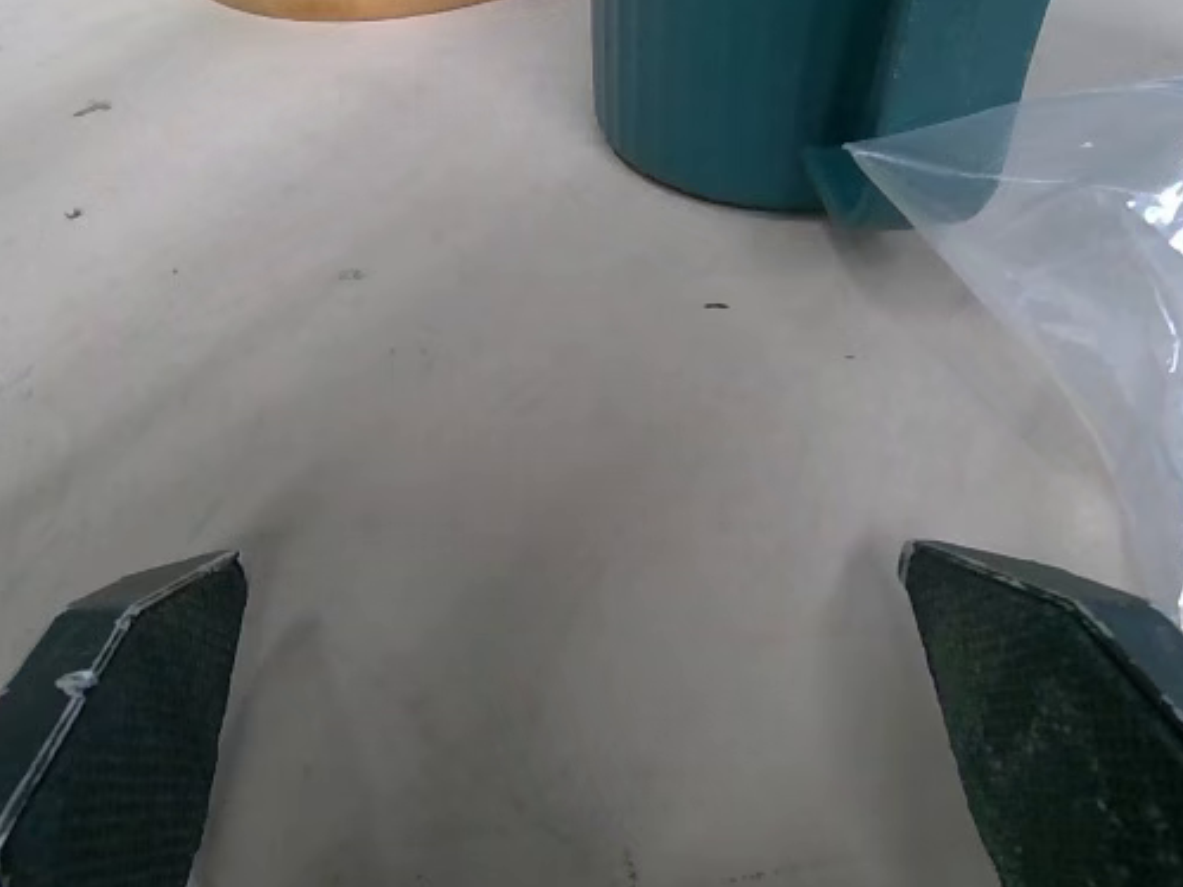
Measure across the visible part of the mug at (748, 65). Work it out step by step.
True size ≈ 6.8 cm
Edges: (593, 65), (1027, 65)
Size in the image = 1027 - 593 = 434 px
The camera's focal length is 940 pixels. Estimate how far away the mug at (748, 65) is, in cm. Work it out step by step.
Depth = focal length × true size / size in the image = 940 × 6.8 / 434 = 14.7 cm
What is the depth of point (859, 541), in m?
0.113
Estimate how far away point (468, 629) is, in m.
0.109
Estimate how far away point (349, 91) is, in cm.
19.9
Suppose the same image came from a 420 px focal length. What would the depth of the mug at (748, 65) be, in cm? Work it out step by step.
Depth = focal length × true size / size in the image = 420 × 6.8 / 434 = 6.6 cm
